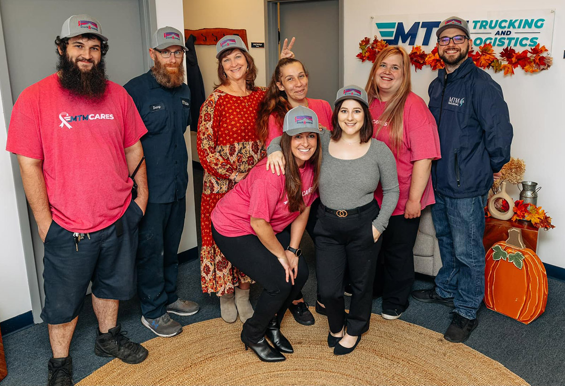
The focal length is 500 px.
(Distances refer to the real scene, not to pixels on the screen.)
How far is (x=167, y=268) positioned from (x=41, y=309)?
2.60ft

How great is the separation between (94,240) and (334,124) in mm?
1330

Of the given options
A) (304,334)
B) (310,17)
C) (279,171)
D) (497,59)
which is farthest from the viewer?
(310,17)

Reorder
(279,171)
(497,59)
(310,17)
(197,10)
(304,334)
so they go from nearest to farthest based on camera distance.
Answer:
(279,171), (304,334), (497,59), (310,17), (197,10)

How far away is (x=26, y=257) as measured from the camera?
2.95 meters

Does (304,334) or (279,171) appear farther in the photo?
(304,334)

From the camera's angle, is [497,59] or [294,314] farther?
[497,59]

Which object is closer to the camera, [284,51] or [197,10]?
[284,51]

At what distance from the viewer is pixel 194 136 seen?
22.8 ft

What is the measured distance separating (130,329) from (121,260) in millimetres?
659

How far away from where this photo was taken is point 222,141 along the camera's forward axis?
2.79 meters

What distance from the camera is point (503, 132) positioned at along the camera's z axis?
2.73m

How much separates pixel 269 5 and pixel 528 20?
9.55ft

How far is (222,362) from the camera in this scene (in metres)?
2.69

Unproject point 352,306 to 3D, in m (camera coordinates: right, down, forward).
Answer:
(0.38, 0.62, 2.74)

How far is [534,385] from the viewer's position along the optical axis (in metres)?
2.48

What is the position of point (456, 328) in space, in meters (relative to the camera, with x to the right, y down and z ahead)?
(1.01, 0.78, 2.90)

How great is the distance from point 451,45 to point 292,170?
4.02ft

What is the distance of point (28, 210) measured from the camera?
293 cm

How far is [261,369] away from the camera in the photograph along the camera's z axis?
2615 millimetres

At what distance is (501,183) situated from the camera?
3.48 m

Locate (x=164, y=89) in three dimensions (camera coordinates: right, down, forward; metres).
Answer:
(-0.68, -0.59, 2.88)

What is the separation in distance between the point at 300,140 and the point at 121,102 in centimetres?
93
